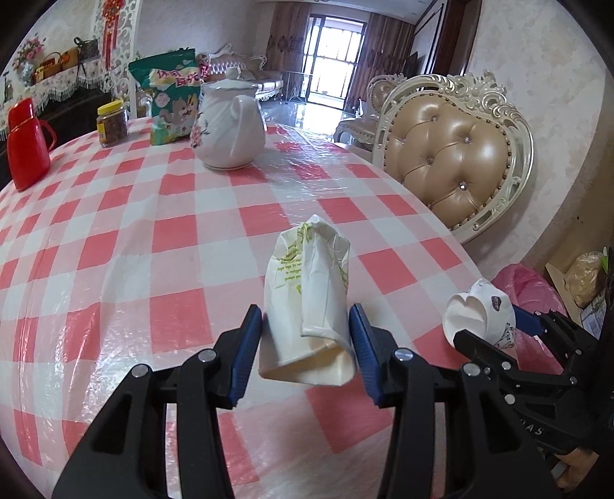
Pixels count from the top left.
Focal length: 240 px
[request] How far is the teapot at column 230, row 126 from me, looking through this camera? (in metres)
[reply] The depth is 0.286 metres.
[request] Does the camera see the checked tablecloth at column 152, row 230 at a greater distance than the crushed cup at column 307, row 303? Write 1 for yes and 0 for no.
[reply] 1
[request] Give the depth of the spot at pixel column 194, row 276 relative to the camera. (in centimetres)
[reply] 21.0 centimetres from the camera.
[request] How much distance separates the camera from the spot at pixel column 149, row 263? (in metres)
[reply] Approximately 0.207 metres.
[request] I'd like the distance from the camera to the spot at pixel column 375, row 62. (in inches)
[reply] 136.2 inches, roughly.
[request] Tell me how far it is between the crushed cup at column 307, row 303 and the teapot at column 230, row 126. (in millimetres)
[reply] 292 millimetres
